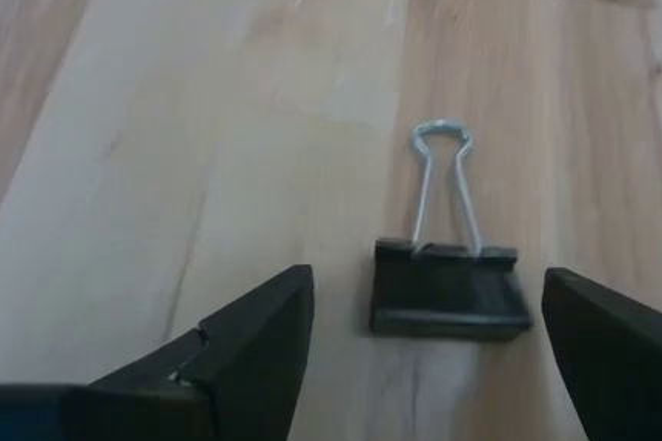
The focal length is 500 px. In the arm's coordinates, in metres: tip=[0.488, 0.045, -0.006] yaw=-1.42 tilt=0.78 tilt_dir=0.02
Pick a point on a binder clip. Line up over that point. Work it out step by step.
Binder clip: at (449, 286)
Going straight down, the gripper lands at: (429, 288)
Gap right in the picture ≈ 0.005 m
Gap up in the picture ≈ 0.000 m
Picture right, in the arm's axes = (cos(yaw), sin(yaw)) = (cos(-1.42), sin(-1.42)) = (0.150, -0.989)
Picture up, in the arm's axes = (-sin(yaw), cos(yaw)) = (0.989, 0.150)
Move = gap right × picture right + gap up × picture up = 0.005 × (0.150, -0.989) + 0.000 × (0.989, 0.150) = (0.001, -0.005) m
Target = tip + move = (0.488, 0.045) + (0.001, -0.005) = (0.489, 0.040) m
Length of the move = √(0.001² + (-0.005)²) = 0.005 m
Lined up to begin with (within 0.02 m)? 0.005 < 0.02, so yes
